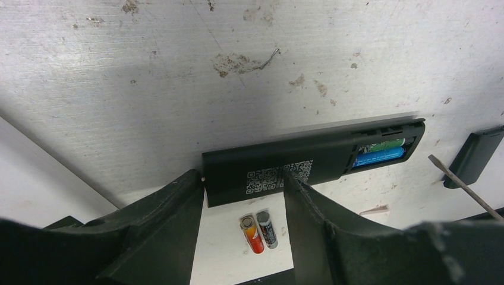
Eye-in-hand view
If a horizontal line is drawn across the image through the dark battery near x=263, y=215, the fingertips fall above it.
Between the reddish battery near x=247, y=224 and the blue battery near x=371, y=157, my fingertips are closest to the reddish battery.
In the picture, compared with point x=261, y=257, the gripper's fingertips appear higher.
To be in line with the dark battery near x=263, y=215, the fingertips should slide 15mm to the right.
